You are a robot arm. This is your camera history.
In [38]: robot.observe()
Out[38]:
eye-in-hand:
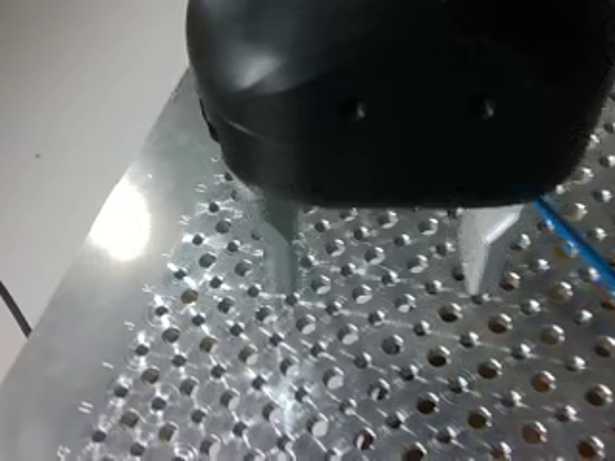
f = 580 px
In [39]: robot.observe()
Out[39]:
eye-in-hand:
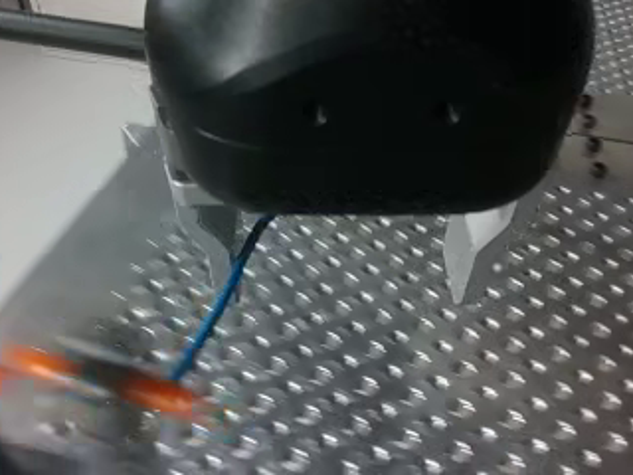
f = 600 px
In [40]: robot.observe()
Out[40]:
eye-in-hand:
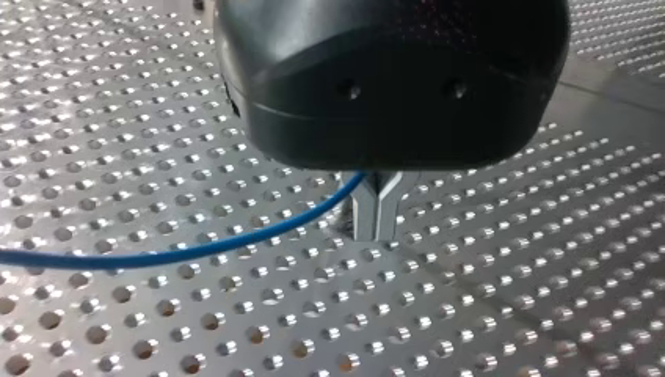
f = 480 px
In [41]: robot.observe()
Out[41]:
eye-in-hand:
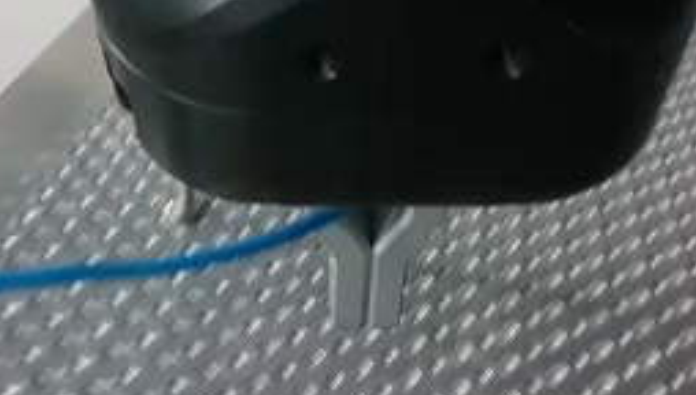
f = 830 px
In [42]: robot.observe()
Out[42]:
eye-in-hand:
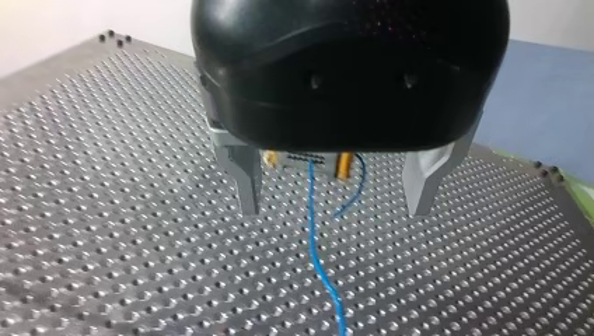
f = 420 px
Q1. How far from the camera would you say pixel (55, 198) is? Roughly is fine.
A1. 15 inches

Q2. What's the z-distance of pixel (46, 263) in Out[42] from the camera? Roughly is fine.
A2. 13 inches

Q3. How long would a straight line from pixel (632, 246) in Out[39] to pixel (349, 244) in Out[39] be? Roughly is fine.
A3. 6 inches

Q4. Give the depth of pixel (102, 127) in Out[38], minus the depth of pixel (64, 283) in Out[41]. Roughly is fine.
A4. 34 inches

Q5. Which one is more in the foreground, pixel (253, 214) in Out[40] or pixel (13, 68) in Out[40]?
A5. pixel (253, 214) in Out[40]

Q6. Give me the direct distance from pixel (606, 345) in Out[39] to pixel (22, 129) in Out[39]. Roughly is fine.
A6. 65 inches

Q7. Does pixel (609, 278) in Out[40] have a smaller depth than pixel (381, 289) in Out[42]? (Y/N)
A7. Y

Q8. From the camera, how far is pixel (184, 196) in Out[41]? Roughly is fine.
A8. 16 inches

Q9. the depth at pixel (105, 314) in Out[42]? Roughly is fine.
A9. 12 inches

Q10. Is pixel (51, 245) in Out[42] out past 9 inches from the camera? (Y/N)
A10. Y

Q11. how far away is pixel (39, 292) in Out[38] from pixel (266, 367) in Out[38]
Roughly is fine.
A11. 35 inches

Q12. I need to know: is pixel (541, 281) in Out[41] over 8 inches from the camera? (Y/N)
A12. Y

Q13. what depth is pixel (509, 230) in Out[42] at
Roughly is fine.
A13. 21 inches

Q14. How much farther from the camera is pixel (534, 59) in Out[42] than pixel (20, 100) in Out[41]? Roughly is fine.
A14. 22 inches

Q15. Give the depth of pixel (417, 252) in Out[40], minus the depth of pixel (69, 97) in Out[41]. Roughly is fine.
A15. -9 inches

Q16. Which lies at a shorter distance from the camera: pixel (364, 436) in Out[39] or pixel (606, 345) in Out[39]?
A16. pixel (364, 436) in Out[39]

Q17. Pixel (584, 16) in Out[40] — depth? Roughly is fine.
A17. 20 inches

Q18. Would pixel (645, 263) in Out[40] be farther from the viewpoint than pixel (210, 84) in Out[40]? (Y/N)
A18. N

